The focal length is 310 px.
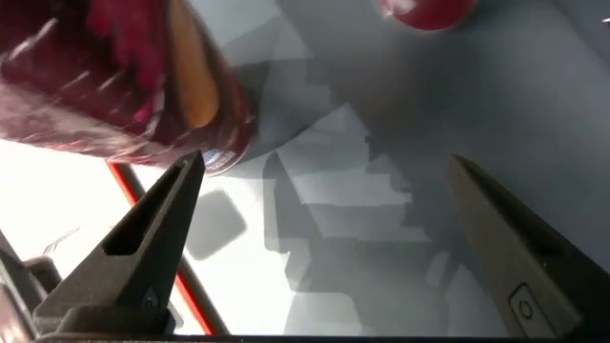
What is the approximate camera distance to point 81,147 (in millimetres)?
102

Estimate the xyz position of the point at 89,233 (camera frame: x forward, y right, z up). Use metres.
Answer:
(0.206, -0.142, -0.041)

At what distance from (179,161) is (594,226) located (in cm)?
26.8

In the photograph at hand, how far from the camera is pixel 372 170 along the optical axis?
214 millimetres

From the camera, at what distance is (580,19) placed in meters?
0.204

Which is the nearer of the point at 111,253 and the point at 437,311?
the point at 111,253

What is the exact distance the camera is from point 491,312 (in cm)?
20.2

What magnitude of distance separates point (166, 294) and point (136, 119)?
53mm

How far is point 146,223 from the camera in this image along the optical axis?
8.9 cm

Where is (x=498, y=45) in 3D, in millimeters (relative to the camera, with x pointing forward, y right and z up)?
(229, 146, 94)

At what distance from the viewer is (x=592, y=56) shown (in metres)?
0.210

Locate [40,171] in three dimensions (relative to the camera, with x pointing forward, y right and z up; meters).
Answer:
(0.212, -0.180, 0.000)

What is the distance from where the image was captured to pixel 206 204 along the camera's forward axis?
0.209 m

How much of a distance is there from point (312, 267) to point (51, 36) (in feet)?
0.581

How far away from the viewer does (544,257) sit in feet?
0.249

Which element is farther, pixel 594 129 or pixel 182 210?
pixel 594 129

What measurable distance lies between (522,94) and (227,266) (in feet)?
0.791

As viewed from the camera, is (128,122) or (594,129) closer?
(128,122)

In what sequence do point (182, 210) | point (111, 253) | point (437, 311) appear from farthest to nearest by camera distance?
point (437, 311), point (182, 210), point (111, 253)

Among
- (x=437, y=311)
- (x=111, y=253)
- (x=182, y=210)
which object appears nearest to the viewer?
(x=111, y=253)

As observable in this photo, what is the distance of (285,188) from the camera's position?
0.211 m

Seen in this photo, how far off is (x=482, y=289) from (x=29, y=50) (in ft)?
0.810

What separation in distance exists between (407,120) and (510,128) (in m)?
0.074
